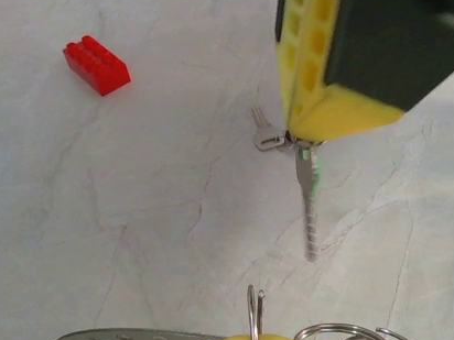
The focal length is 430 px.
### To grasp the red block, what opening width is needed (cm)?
3.3 centimeters wide.

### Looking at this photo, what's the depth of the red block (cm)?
Around 39.0 centimeters.

